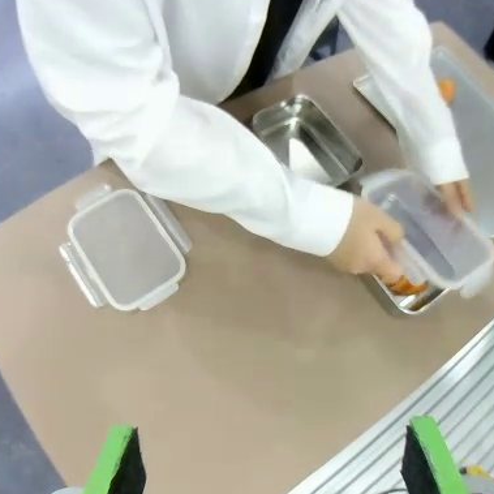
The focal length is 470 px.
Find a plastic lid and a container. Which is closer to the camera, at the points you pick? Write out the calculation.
Plastic lid: pixel (130, 256), depth ≈ 69.4 cm
Container: pixel (306, 142), depth ≈ 80.5 cm
Compare the depths: 69.4 < 80.5
Closer to the camera: plastic lid
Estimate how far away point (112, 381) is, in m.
0.64
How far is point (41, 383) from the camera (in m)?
0.62
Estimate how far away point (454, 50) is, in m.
0.96
